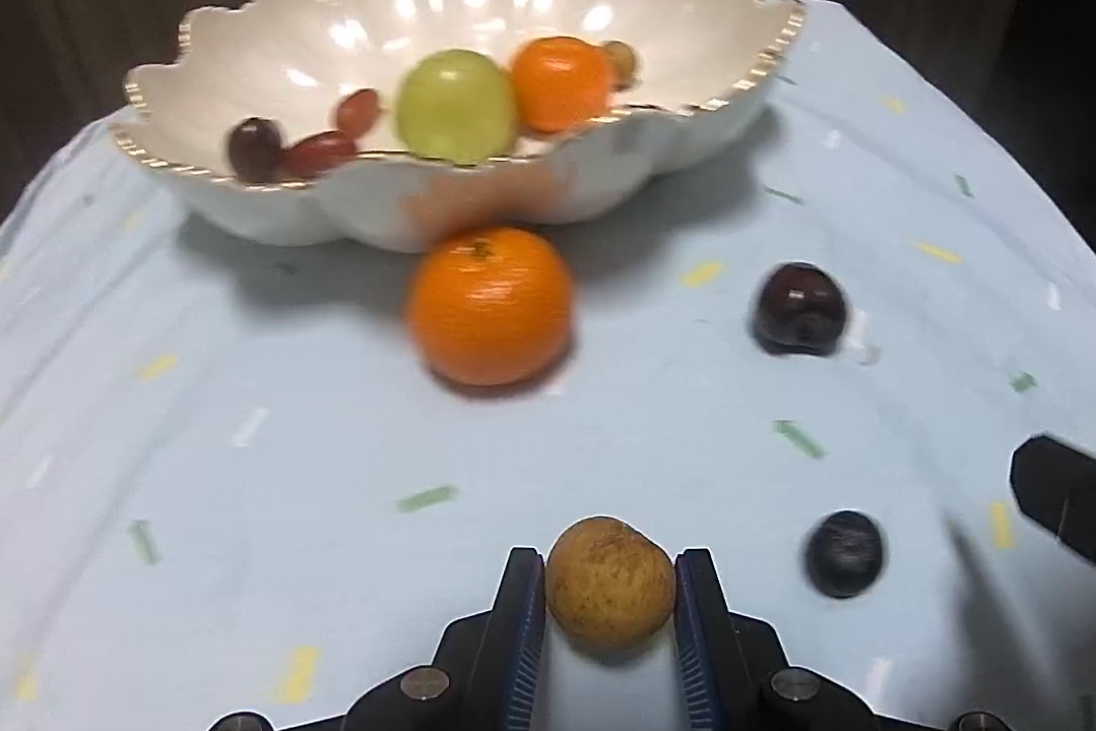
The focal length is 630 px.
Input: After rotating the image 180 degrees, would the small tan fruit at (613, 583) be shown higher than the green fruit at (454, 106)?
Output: yes
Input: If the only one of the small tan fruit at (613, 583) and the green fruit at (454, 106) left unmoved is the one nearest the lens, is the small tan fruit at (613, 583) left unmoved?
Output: yes
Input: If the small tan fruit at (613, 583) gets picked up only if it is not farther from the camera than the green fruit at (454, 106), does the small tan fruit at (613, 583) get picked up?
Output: yes
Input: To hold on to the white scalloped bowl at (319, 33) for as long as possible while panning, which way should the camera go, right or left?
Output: left
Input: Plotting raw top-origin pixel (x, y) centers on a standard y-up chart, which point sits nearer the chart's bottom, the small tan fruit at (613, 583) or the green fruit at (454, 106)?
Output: the green fruit
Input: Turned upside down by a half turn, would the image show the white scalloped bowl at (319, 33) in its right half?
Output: yes
